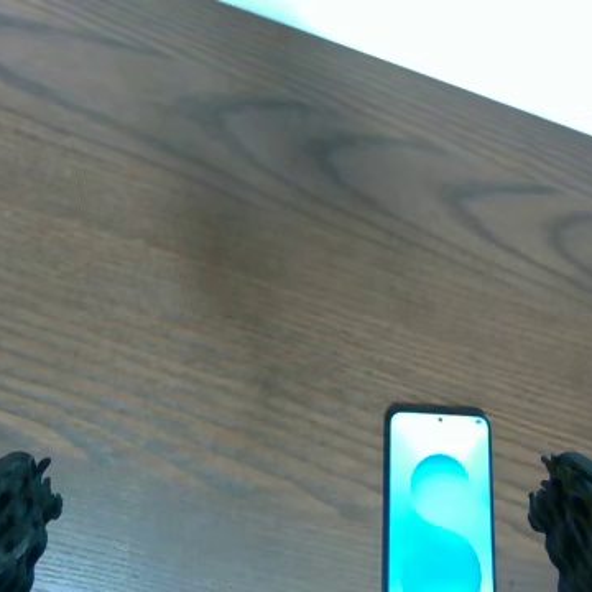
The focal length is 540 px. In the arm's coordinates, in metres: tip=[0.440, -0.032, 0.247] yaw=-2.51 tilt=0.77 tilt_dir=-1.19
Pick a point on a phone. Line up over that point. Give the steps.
Phone: at (439, 541)
Where the gripper would land: (190, 459)
Offset right in the picture ~ 0.162 m
Offset up in the picture ~ -0.051 m
Picture right, in the arm's axes = (cos(yaw), sin(yaw)) = (cos(-2.51), sin(-2.51)) = (-0.807, -0.590)
Picture up, in the arm's axes = (-sin(yaw), cos(yaw)) = (0.590, -0.807)
Move = offset right * picture right + offset up * picture up = 0.162 * (-0.807, -0.590) + (-0.051) * (0.590, -0.807) = (-0.161, -0.054) m
Goal = tip + move = (0.440, -0.032) + (-0.161, -0.054) = (0.279, -0.086) m
Distance to move = sqrt((-0.161)**2 + (-0.054)**2) = 0.170 m
Lined up already (within 0.02 m)? 0.170 >= 0.02, so no
